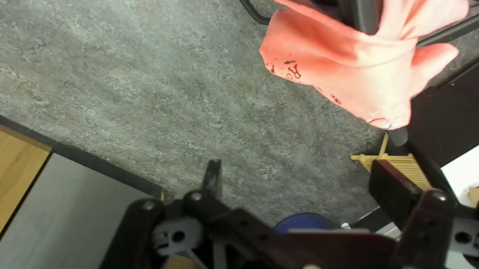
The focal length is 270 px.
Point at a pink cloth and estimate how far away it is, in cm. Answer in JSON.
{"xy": [337, 56], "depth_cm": 29.2}
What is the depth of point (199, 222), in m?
0.105
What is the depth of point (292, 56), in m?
0.351
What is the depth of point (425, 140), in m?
1.414
